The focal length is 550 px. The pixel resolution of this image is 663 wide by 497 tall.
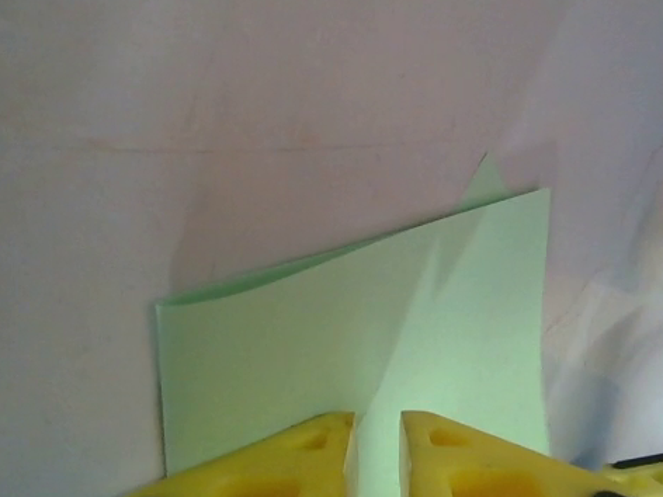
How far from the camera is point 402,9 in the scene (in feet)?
0.270

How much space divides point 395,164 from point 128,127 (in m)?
0.044

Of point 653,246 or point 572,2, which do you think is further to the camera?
point 653,246

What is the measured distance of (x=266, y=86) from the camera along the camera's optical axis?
69 mm

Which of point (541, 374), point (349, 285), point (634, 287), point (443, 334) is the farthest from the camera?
point (634, 287)

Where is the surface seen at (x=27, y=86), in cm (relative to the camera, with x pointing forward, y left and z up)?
(5.1, 2.8, 1.5)

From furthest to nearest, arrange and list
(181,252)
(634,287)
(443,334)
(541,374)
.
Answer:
(634,287), (541,374), (443,334), (181,252)

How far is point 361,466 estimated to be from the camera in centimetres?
10.2

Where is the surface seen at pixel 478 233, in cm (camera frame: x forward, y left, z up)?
(11.2, -3.0, 0.3)

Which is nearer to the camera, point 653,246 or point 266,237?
point 266,237

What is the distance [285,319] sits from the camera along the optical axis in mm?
81

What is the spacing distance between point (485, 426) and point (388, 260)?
6.5 cm

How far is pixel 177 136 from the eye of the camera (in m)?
0.063

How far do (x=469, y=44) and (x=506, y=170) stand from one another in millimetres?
30

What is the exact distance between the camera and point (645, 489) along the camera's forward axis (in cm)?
16.3

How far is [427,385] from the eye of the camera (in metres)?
0.112

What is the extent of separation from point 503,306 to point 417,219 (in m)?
0.043

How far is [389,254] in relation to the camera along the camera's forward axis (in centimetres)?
9.4

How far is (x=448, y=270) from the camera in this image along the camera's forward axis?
108 millimetres

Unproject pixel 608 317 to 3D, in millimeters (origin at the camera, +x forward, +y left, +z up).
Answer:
(191, -99, -25)

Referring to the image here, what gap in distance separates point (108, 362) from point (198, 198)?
0.021m

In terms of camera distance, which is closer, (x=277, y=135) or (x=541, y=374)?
(x=277, y=135)

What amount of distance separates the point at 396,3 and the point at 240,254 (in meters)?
0.044
